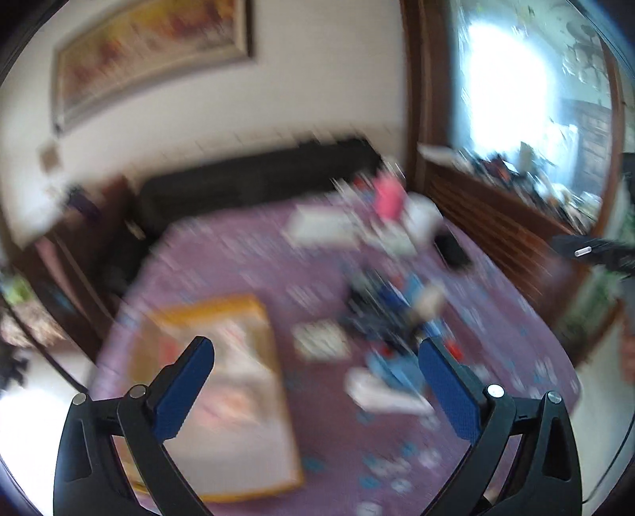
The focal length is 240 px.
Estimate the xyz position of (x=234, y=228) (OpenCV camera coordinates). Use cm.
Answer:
(-26.9, -12.6, 76.4)

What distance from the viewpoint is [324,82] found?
1456 mm

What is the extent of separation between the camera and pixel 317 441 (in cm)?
26.1

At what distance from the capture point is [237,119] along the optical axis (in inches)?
58.22

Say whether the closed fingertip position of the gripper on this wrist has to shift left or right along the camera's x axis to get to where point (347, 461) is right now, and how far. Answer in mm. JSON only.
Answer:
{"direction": "right", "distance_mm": 38}

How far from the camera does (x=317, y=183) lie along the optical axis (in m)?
1.636

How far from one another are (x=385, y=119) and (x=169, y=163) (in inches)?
69.89

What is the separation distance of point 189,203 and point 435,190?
1661 mm

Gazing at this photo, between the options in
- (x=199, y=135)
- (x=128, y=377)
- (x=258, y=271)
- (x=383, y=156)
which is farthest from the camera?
(x=383, y=156)

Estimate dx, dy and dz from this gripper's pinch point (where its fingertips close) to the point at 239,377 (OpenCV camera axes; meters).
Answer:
(-0.112, 0.125, 0.186)

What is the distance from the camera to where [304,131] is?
1.656m

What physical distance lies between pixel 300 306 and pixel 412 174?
164.4cm

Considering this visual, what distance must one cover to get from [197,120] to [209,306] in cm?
165.5

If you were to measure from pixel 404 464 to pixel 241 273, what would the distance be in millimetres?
509

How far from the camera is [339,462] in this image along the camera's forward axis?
0.768 ft

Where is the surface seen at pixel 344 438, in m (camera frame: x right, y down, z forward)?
(0.036, 0.225, 0.263)

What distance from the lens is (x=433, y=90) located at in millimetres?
1155

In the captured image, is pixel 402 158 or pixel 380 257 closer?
pixel 380 257

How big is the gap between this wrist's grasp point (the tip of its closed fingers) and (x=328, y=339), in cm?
25.7

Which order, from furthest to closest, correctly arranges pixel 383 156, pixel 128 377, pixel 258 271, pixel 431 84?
pixel 383 156 → pixel 431 84 → pixel 258 271 → pixel 128 377

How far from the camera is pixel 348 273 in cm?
55.0

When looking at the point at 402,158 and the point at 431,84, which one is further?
the point at 402,158

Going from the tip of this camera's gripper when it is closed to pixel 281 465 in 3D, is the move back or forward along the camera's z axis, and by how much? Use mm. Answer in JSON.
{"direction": "forward", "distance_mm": 99}

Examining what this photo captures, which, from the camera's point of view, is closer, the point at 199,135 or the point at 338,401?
the point at 338,401

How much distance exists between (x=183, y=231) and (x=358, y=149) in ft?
4.494

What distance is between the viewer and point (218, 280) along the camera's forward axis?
54.6 cm

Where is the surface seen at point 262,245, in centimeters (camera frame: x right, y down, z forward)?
(-15.2, -6.2, 66.8)
